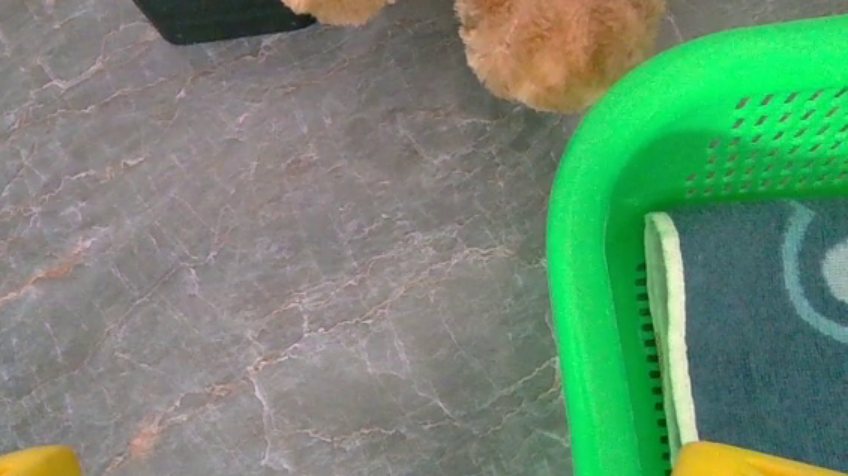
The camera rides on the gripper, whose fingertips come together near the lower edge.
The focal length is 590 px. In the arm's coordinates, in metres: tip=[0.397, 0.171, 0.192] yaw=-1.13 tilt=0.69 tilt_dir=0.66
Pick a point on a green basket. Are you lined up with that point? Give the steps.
Green basket: pixel (736, 114)
Spot straight below the gripper: (445, 412)
Gap right in the picture ≈ 0.103 m
Gap up in the picture ≈ 0.099 m
Picture right, in the arm's axes = (cos(yaw), sin(yaw)) = (cos(-1.13), sin(-1.13)) = (0.427, -0.904)
Picture up, in the arm's axes = (-sin(yaw), cos(yaw)) = (0.904, 0.427)
Move = gap right * picture right + gap up * picture up = 0.103 * (0.427, -0.904) + 0.099 * (0.904, 0.427) = (0.133, -0.051) m
Target = tip + move = (0.397, 0.171) + (0.133, -0.051) = (0.530, 0.120) m
Distance to move = sqrt(0.133^2 + (-0.051)^2) = 0.142 m
Lined up (within 0.02 m)? 0.142 >= 0.02, so no
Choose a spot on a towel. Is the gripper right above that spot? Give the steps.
Towel: pixel (746, 275)
Spot straight below the gripper: (445, 412)
Gap right in the picture ≈ 0.119 m
Gap up in the picture ≈ 0.053 m
Picture right, in the arm's axes = (cos(yaw), sin(yaw)) = (cos(-1.13), sin(-1.13)) = (0.427, -0.904)
Picture up, in the arm's axes = (-sin(yaw), cos(yaw)) = (0.904, 0.427)
Move = gap right * picture right + gap up * picture up = 0.119 * (0.427, -0.904) + 0.053 * (0.904, 0.427) = (0.099, -0.085) m
Target = tip + move = (0.397, 0.171) + (0.099, -0.085) = (0.496, 0.086) m
Distance to move = sqrt(0.099^2 + (-0.085)^2) = 0.130 m
Lined up (within 0.02 m)? 0.130 >= 0.02, so no
